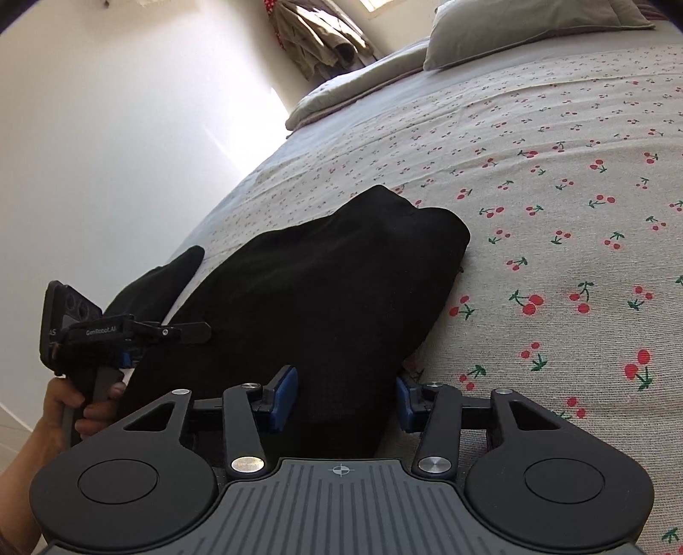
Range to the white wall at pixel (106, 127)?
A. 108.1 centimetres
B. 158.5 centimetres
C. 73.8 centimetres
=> A
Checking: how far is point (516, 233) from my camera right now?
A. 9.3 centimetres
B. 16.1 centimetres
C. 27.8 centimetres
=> B
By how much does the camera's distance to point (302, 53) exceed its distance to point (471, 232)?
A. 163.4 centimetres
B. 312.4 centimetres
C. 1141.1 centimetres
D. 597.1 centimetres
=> A
